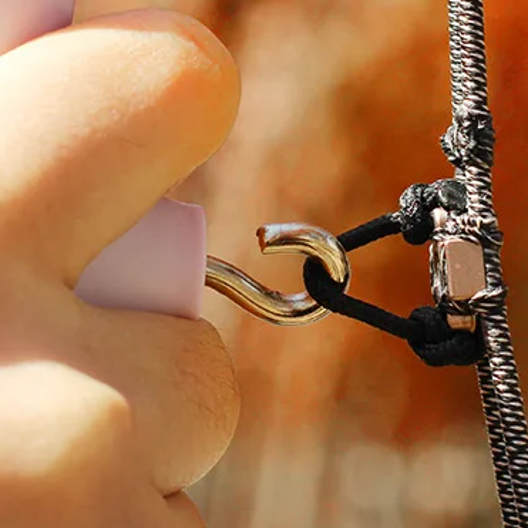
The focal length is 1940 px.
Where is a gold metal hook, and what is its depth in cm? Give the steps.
Position in the image: (273, 298)
Edges: (218, 292), (346, 251)
Size in pixels = √((346 − 218)² + (292 − 251)²) = 134 px
Real size ≈ 2.2 cm
Distance from the camera = focal length × real size ÷ size in pixels = 1940 × 2.2 ÷ 134 = 31.9 cm
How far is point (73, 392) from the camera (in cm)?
26.2
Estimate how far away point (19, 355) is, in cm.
26.2
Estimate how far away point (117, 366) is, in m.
0.278
